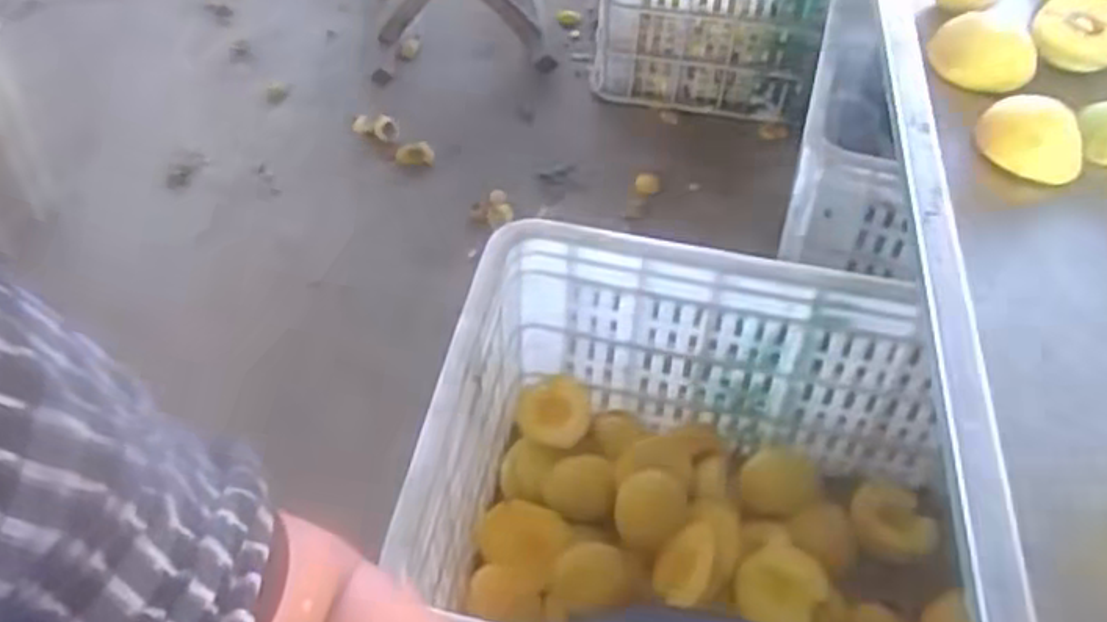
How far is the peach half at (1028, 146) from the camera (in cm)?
70.5
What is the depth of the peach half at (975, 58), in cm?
77.1
